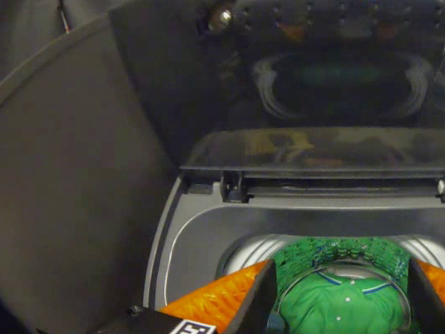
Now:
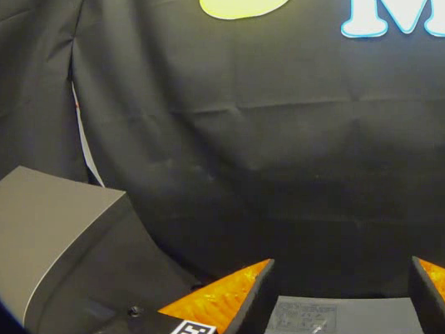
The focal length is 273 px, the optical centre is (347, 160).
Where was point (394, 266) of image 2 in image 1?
hidden
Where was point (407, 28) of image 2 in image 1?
out of view
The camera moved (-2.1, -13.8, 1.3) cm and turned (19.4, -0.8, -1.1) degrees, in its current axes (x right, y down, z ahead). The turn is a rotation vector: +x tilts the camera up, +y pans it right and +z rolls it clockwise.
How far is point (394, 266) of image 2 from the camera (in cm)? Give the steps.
In image 1: hidden, so can't triangulate
Depth by eye ≈ 88.2 cm
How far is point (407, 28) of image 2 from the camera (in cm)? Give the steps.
In image 1: out of view, so can't triangulate
Depth by eye ≈ 59.1 cm
